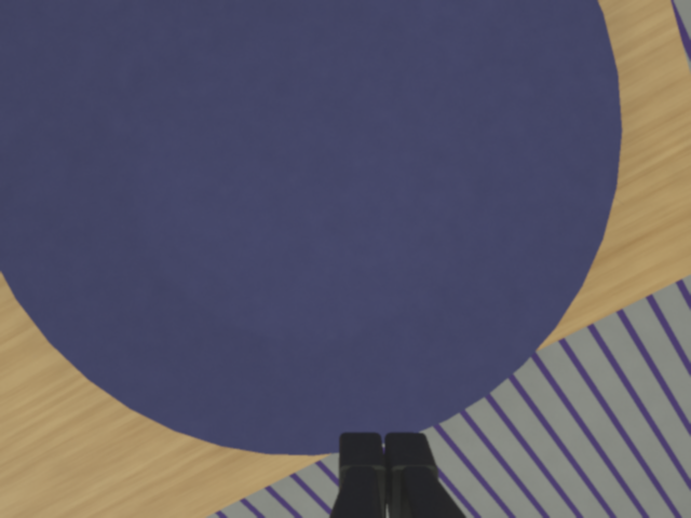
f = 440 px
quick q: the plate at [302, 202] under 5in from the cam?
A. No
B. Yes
A
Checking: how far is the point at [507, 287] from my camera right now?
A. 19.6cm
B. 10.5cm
A
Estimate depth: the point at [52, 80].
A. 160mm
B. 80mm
A
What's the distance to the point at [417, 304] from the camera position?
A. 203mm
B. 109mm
A
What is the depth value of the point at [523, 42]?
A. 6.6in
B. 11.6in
A
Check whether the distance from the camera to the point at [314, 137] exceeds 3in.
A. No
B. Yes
B
